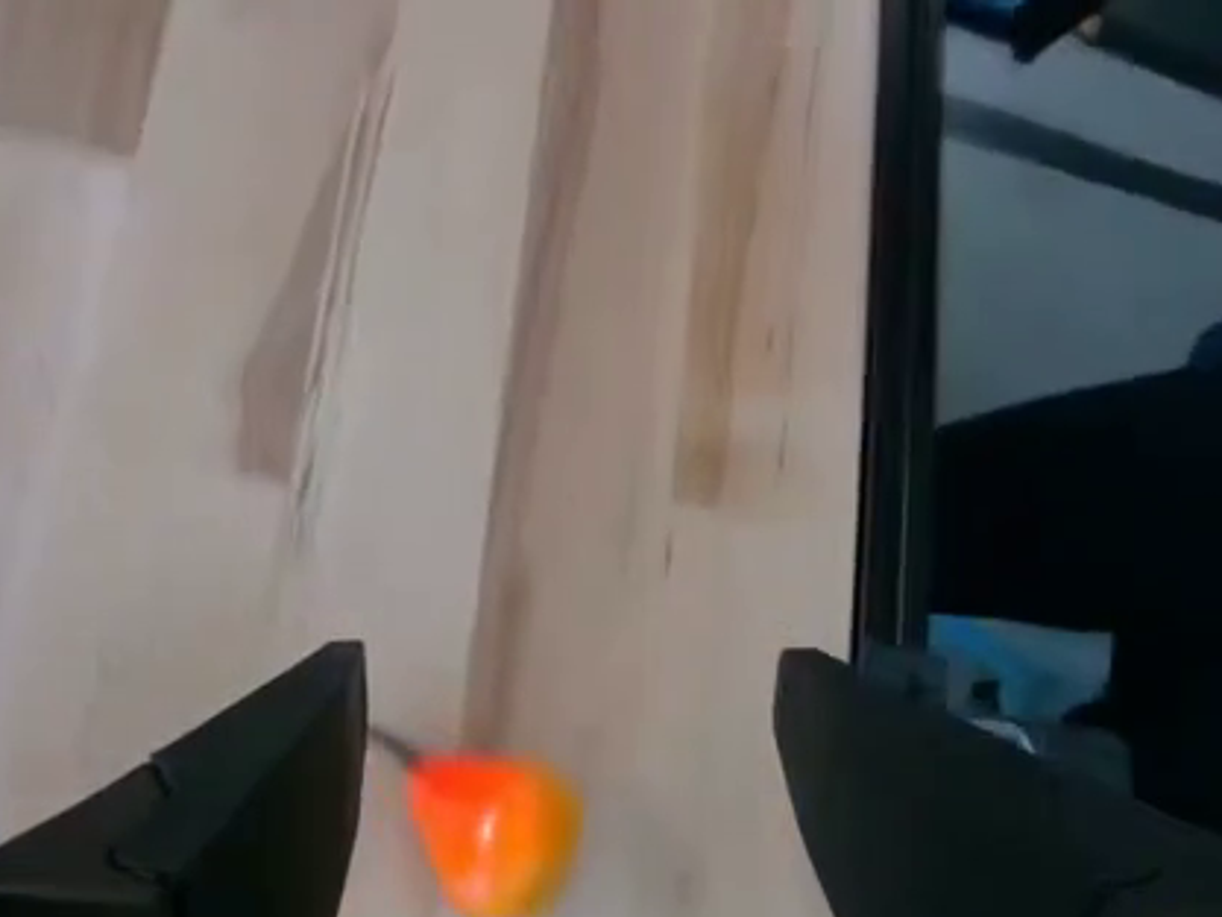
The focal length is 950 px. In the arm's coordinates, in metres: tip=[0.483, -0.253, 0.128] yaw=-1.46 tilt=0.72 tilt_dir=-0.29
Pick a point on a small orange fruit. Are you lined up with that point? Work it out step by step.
Small orange fruit: pixel (493, 836)
Where the gripper would land if lowered straight down: (380, 761)
Error right in the image ~ 0.017 m
Error up in the image ~ -0.015 m
Image right, in the arm's axes = (cos(yaw), sin(yaw)) = (cos(-1.46), sin(-1.46)) = (0.111, -0.994)
Image up, in the arm's axes = (-sin(yaw), cos(yaw)) = (0.994, 0.111)
Move = error right * image right + error up * image up = 0.017 * (0.111, -0.994) + (-0.015) * (0.994, 0.111) = (-0.013, -0.019) m
Goal = tip + move = (0.483, -0.253) + (-0.013, -0.019) = (0.470, -0.272) m
Distance to move = sqrt((-0.013)**2 + (-0.019)**2) = 0.023 m
Lined up (within 0.02 m)? 0.023 >= 0.02, so no
